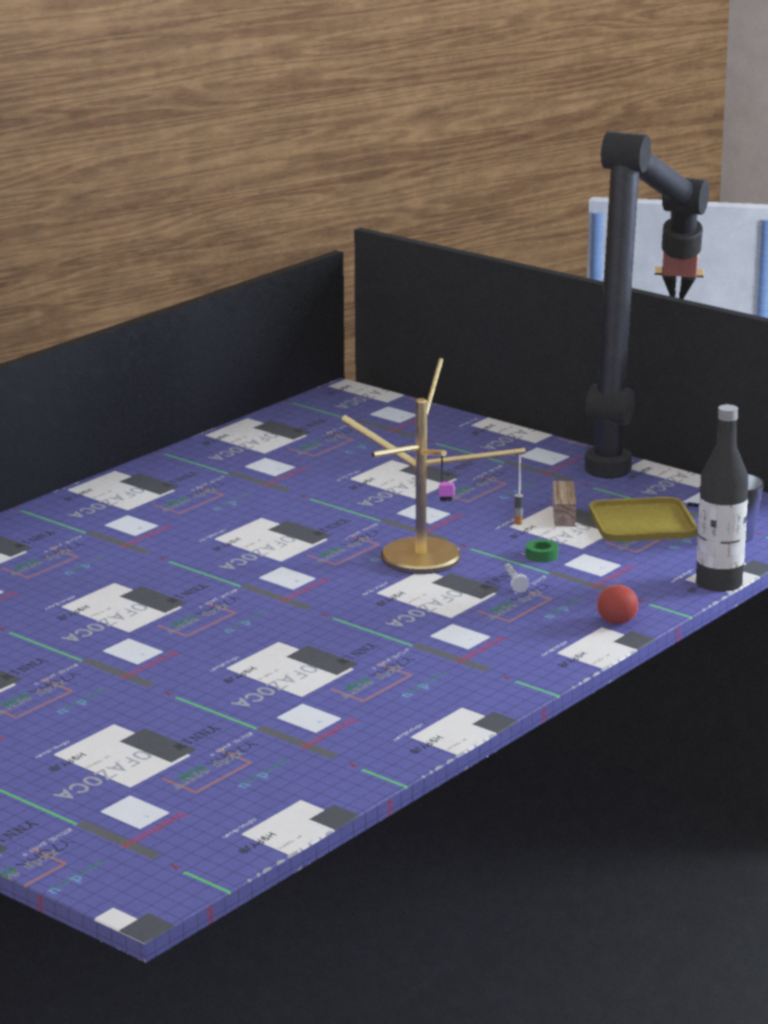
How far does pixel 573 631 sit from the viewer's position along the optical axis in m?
3.868

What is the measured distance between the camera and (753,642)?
4.606m

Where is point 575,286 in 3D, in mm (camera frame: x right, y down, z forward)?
(356, -419, 4624)

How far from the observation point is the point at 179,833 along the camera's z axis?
10.789 ft

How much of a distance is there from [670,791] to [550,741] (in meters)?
0.303

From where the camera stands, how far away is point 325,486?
4.437 metres

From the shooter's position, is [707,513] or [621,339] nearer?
[707,513]

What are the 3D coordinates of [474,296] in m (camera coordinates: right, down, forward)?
(0.174, -0.415, 4.787)

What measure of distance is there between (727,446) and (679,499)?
0.416 m

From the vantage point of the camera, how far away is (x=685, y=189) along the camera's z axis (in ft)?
14.821

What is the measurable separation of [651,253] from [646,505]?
4.642 ft

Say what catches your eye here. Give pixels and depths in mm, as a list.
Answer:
- bolt (517,579): 3996 mm
- block (564,504): 4245 mm

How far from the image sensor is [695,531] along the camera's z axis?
4217mm

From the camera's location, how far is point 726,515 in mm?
3955

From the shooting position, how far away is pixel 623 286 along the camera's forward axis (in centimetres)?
436.8

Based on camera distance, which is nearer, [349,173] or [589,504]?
[589,504]

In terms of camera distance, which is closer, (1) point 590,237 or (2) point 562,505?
(2) point 562,505

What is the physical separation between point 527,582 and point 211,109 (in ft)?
8.740
